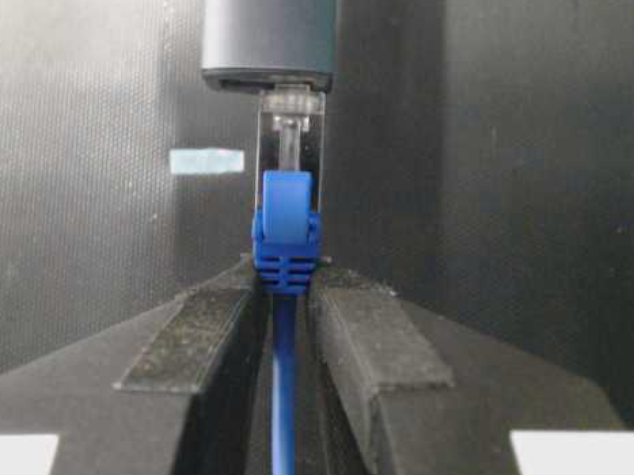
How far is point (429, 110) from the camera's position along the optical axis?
228 mm

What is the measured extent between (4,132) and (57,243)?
0.033 meters

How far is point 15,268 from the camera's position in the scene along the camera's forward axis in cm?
21.7

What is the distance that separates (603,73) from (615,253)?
47 millimetres

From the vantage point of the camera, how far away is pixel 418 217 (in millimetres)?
222

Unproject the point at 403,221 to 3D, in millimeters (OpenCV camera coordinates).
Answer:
(22, -4, 221)

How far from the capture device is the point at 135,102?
227 mm

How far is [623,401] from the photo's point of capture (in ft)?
0.698

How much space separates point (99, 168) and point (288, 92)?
0.085 meters

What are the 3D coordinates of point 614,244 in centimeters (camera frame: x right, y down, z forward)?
(7.3, 0.2, 22.1)

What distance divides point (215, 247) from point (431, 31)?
0.262ft

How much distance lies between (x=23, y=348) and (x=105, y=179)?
0.152 feet

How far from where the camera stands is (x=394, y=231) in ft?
0.724

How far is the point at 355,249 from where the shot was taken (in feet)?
0.720

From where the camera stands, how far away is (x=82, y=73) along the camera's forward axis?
22.8cm

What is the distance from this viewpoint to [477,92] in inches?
9.02

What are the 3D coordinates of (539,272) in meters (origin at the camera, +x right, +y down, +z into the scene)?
(0.055, 0.009, 0.219)

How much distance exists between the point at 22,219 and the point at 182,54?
2.33 inches
